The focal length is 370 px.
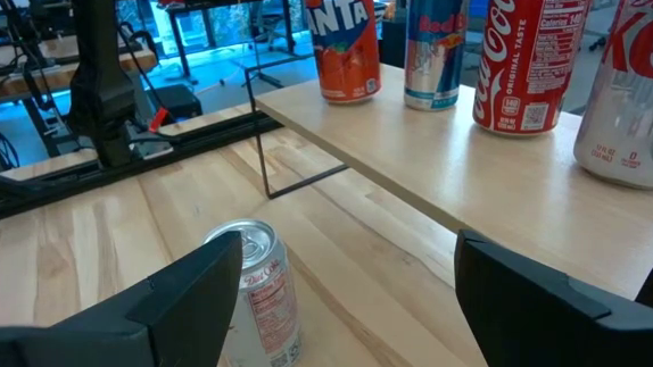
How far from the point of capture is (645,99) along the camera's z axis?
205 mm

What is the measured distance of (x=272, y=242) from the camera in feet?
0.83

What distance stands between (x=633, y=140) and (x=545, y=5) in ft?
0.33

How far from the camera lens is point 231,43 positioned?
3880 millimetres

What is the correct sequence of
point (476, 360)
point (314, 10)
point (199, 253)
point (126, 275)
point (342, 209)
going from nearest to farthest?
point (199, 253)
point (476, 360)
point (314, 10)
point (126, 275)
point (342, 209)

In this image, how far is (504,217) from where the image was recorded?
8.68 inches

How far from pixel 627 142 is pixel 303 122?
252mm

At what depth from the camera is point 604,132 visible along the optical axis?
0.751 ft

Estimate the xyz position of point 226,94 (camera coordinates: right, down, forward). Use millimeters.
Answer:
(-846, -752, 3099)

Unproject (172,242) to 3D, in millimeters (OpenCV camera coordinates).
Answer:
(-193, 74, 452)

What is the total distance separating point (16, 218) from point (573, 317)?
0.68 metres

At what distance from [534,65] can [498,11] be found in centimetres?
4.5

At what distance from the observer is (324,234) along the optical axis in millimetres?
445

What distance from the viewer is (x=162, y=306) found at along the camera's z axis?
0.202ft

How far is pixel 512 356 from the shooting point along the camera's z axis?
0.08m

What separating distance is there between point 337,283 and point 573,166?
232mm

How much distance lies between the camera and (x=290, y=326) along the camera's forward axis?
28.1 cm

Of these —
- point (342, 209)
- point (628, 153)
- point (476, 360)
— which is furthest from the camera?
point (342, 209)

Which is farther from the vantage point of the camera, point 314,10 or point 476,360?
point 314,10

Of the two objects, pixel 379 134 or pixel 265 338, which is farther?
pixel 379 134

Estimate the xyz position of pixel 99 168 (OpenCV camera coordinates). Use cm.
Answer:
(-38.6, -2.5, 61.1)

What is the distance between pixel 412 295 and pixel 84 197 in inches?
20.26

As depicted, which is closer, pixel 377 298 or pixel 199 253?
pixel 199 253
